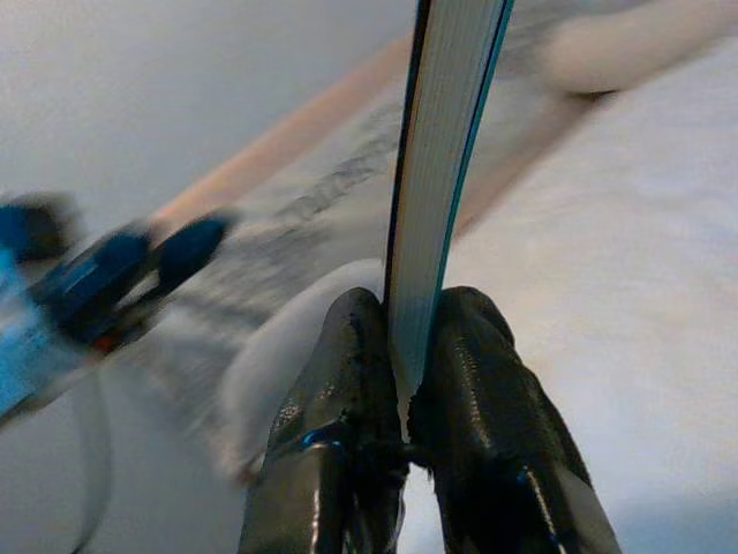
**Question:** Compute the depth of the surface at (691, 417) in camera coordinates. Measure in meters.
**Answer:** 0.266 m

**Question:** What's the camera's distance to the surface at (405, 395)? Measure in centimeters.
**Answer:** 8.3 cm

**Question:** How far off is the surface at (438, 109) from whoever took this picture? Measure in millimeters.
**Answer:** 64 mm

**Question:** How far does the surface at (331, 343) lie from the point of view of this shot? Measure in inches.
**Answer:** 2.9 in

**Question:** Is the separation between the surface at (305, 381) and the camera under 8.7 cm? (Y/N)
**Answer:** Y

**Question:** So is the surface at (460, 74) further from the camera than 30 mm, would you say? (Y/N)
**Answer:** Y

